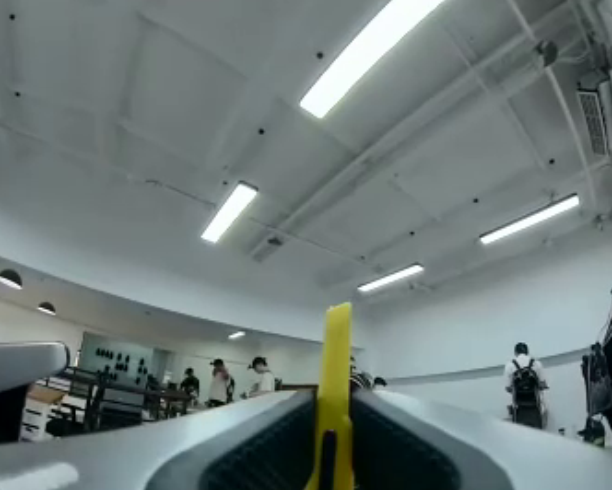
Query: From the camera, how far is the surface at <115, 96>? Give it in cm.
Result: 265 cm
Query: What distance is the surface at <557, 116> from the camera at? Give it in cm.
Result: 208 cm
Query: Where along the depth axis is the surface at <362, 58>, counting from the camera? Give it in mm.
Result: 1432 mm
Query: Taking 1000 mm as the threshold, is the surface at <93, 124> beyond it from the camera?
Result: yep
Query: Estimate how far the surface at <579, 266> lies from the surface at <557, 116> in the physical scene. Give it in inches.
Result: 93 in
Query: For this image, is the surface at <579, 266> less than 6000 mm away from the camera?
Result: yep
